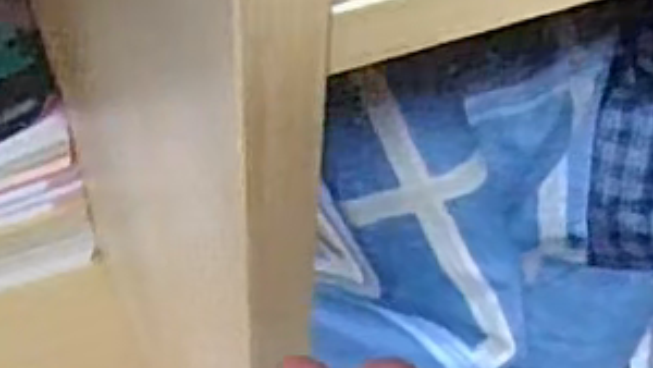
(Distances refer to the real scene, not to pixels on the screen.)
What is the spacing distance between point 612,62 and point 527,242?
5.28 inches

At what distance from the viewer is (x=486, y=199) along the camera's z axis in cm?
84.9

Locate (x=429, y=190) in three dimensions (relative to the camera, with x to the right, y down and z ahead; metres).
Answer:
(0.064, 0.004, 0.803)

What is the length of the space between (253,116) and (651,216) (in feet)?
2.264

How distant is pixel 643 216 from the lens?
87.5 cm

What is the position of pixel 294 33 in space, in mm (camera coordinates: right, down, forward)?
(-5, -24, 205)

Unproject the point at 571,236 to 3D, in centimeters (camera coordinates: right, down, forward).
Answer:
(16.5, 3.5, 88.2)

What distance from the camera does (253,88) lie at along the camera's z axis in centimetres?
21.3

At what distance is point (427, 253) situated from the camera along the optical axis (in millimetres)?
831

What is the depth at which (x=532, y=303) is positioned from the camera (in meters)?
0.944

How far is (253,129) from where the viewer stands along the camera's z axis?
0.223m

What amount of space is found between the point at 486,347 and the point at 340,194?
0.437 feet

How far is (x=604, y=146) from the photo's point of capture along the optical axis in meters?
0.870

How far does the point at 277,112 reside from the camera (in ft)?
0.725

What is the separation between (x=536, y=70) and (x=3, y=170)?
35.7 cm

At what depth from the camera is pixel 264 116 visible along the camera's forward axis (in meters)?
0.220
